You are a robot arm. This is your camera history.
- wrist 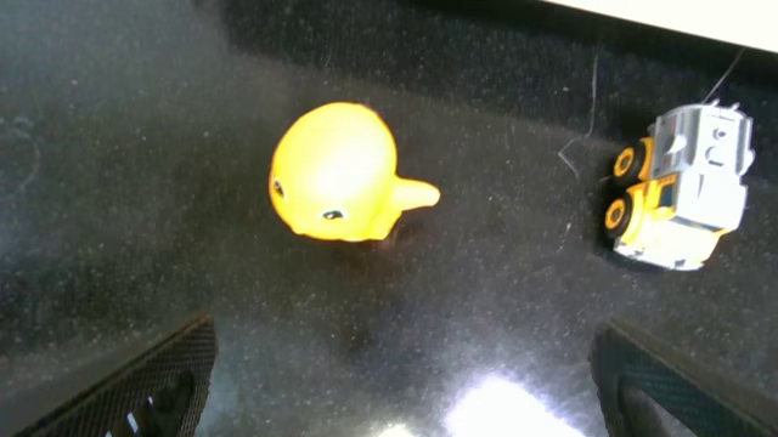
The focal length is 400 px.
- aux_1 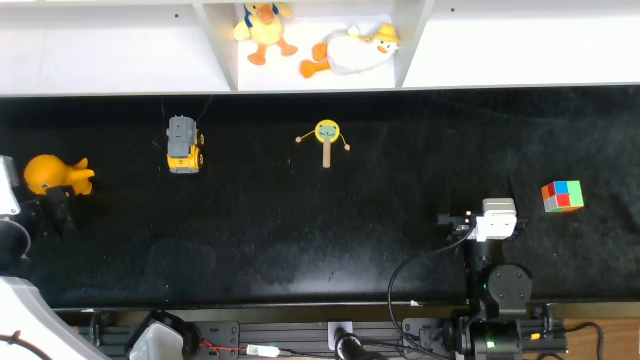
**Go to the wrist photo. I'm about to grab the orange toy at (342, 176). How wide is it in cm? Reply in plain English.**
The width across the orange toy at (342, 176) works out to 6.8cm.

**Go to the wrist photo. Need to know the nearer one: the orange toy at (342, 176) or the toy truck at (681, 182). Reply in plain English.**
Between the orange toy at (342, 176) and the toy truck at (681, 182), the one closer to the camera is the orange toy.

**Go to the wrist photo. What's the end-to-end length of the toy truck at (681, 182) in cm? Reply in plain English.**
End to end, the toy truck at (681, 182) spans about 11.0cm.

